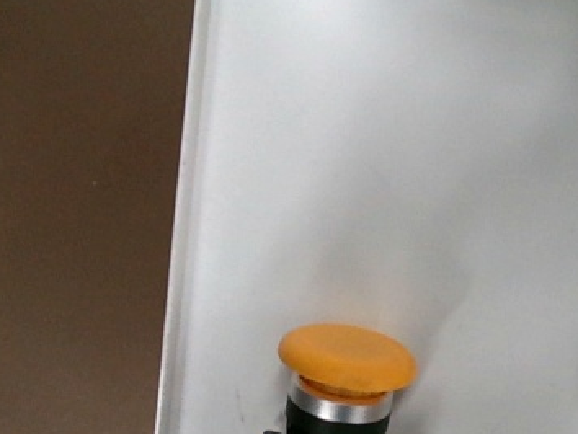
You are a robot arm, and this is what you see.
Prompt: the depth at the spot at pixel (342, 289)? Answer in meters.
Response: 0.189m

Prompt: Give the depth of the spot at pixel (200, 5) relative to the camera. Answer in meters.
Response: 0.180m

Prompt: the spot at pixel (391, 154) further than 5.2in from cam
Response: yes

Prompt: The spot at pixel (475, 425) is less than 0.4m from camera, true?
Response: yes

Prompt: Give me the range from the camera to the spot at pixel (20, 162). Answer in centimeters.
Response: 43.3cm

